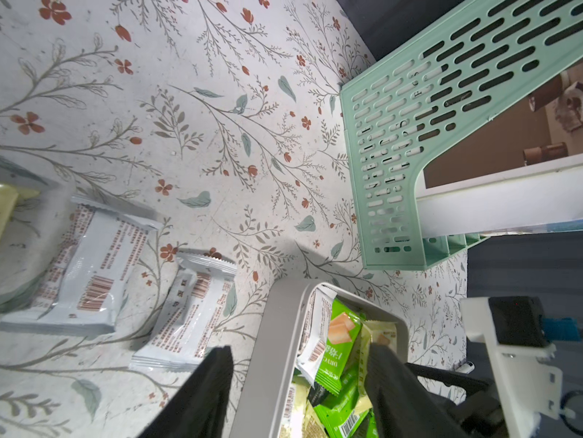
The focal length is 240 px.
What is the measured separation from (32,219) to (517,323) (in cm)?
33.4

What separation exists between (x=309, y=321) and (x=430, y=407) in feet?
0.550

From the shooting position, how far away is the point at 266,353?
22.0 centimetres

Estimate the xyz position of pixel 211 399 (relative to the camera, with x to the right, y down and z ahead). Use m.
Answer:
(-0.024, 0.051, 0.075)

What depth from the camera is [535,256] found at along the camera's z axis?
0.606m

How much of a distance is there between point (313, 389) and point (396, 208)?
0.722 ft

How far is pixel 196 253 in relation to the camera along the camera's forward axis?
215 millimetres

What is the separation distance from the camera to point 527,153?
0.218 m

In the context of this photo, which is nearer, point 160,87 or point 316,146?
point 160,87

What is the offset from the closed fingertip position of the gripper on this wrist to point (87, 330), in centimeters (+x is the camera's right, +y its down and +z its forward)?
(-13.2, 1.6, 6.3)

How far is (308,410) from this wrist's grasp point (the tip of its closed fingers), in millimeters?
179

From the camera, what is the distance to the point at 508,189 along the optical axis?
0.234 meters

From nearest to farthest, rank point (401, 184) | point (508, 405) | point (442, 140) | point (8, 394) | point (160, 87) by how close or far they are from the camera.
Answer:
point (8, 394)
point (508, 405)
point (160, 87)
point (442, 140)
point (401, 184)

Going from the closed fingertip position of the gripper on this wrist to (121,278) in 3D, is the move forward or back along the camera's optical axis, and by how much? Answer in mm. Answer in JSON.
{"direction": "forward", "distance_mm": 70}

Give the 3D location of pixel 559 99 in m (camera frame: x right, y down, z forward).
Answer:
(0.227, -0.094, 0.201)

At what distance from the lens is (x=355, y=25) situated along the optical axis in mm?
449

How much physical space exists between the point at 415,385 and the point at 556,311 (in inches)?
29.47

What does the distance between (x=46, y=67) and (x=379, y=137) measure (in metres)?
0.326

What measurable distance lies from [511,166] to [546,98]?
0.188ft

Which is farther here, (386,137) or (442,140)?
(386,137)

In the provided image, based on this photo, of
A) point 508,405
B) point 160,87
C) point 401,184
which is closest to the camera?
point 508,405

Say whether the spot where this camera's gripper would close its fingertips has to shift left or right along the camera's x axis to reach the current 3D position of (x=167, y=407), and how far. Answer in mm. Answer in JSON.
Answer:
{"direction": "left", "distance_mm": 35}

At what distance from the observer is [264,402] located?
199 millimetres

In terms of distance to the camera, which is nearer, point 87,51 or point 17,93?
point 17,93

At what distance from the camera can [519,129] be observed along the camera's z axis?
0.222m

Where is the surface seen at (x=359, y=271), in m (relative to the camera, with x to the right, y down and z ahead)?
(0.100, 0.071, 0.355)

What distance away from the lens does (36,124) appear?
0.161 meters
